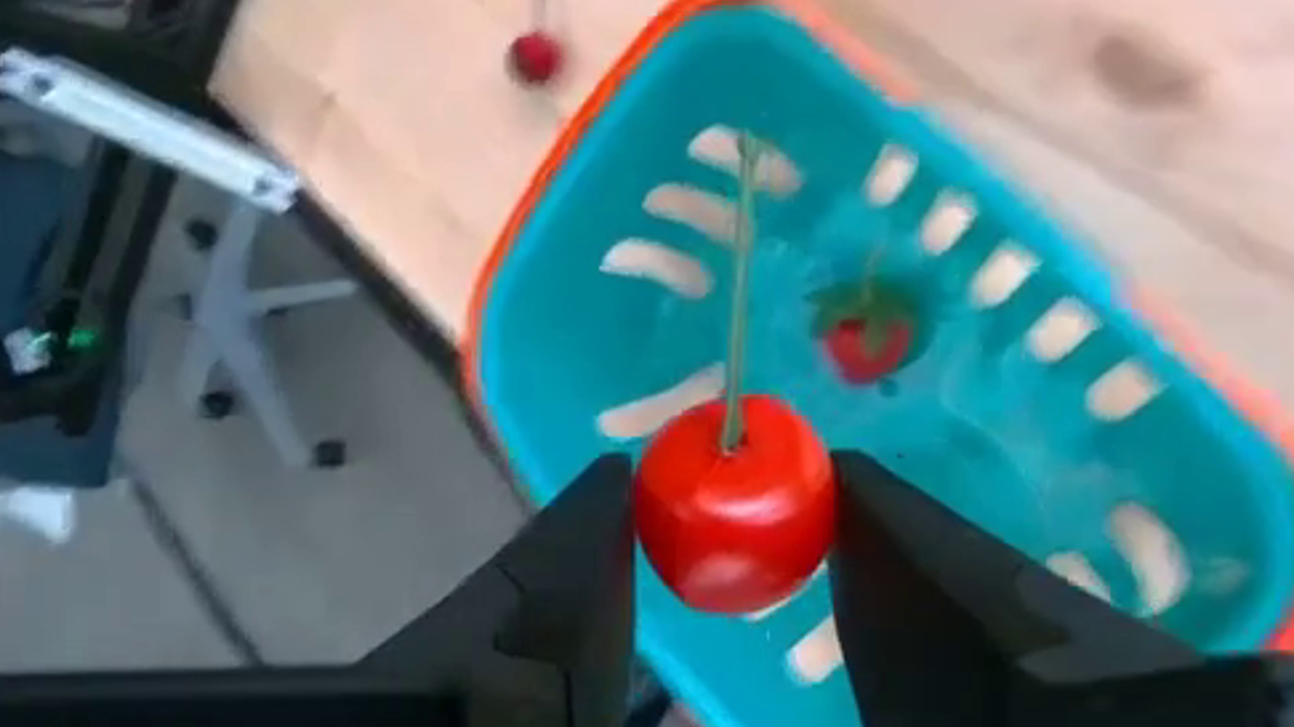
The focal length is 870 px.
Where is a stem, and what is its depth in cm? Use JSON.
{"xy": [744, 139], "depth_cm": 30.5}
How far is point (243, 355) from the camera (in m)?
1.67
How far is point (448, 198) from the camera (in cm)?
43.0
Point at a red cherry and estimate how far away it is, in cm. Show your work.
Pixel: (733, 509)
Endpoints: (720, 399), (750, 610)
Apparent span = √((750 − 720)² + (610 − 399)²) = 213 px
Physical span ≈ 2.4 cm
Depth = focal length × physical span / apparent span = 870 × 2.4 / 213 = 9.8 cm
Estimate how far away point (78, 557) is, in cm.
233.4
